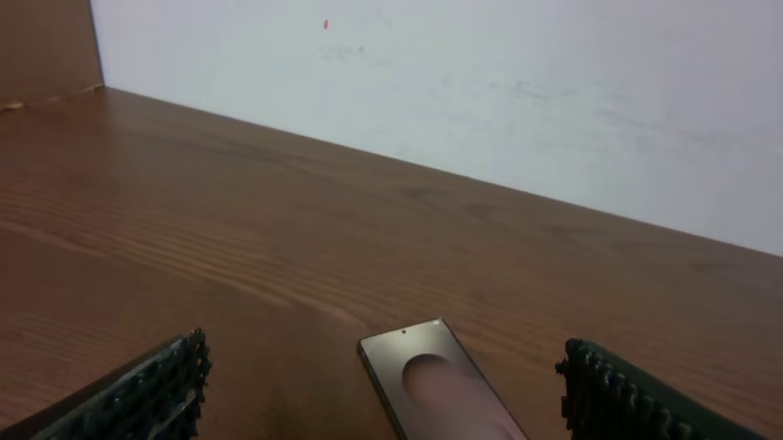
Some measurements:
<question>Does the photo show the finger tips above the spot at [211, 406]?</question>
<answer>Yes.</answer>
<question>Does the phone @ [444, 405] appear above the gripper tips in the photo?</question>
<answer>No.</answer>
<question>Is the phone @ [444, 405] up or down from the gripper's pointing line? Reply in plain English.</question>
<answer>In the gripper frame, the vertical direction toward the phone @ [444, 405] is down.</answer>
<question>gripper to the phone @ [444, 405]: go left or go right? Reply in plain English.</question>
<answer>To reach the phone @ [444, 405], the hand has to go right.</answer>
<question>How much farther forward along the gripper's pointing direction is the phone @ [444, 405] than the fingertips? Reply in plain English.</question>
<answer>Along the gripper's pointing direction, the phone @ [444, 405] lies ahead of the fingertips by 12.1 centimeters.</answer>
